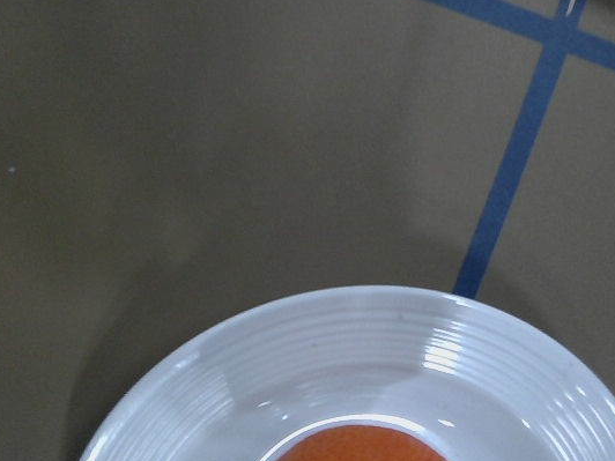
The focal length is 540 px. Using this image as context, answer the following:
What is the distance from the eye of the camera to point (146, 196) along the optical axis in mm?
206

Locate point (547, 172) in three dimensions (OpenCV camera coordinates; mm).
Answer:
(94, -23, 210)

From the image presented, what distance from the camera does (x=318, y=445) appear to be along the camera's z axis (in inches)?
6.37

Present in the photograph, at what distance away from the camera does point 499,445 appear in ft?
0.646

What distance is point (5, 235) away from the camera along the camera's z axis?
20.6 centimetres

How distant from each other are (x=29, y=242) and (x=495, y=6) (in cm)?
19.8

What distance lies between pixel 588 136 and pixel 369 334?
118mm

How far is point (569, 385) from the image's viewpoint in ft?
0.604

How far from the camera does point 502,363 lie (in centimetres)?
18.4

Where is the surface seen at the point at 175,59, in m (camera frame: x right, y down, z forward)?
(-0.049, -0.063, 0.202)

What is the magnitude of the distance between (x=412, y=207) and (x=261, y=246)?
0.061 metres

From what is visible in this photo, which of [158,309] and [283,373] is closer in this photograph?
[283,373]

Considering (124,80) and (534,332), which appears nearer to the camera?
(534,332)

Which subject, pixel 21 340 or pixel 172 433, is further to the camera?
pixel 21 340

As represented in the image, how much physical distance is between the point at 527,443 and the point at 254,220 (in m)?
0.131

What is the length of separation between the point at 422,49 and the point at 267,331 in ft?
0.393

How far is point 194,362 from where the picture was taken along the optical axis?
17.6cm

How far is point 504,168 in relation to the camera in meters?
0.210

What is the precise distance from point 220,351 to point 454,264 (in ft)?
0.322

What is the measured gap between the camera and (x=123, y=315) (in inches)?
8.26

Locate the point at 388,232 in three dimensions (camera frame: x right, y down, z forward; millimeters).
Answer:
(32, 1, 210)
